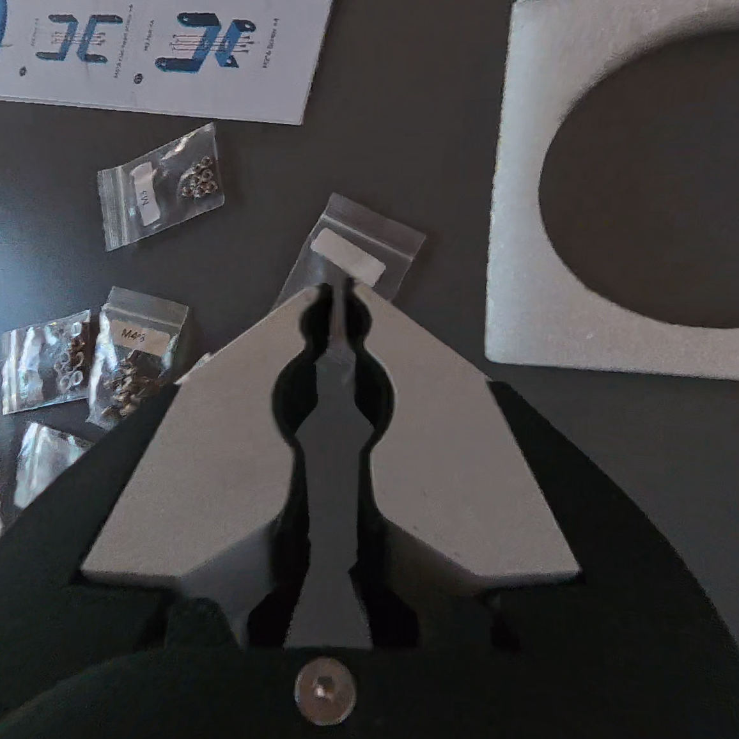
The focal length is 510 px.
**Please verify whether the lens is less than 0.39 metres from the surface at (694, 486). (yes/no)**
Yes.

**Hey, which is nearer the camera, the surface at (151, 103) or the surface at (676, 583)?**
The surface at (676, 583) is closest.

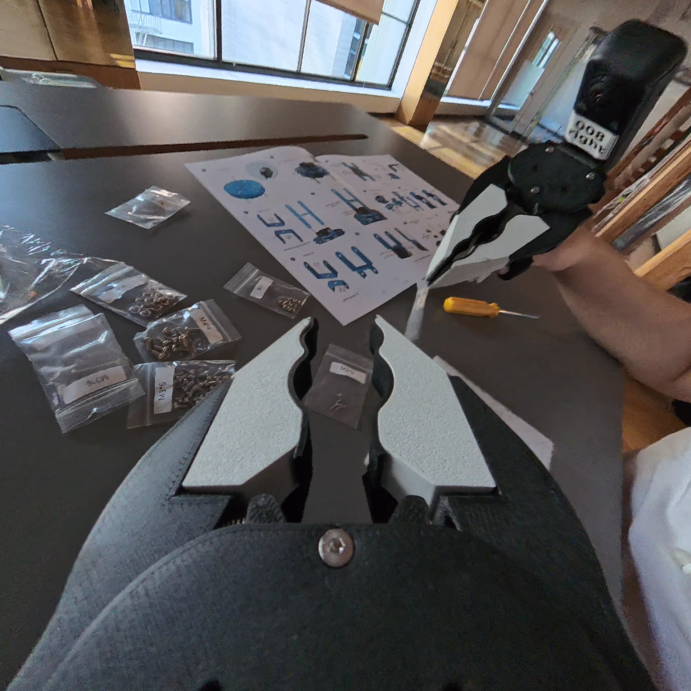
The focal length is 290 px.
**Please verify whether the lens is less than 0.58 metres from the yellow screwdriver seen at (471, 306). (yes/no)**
Yes.

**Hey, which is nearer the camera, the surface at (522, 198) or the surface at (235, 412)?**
The surface at (235, 412) is closest.

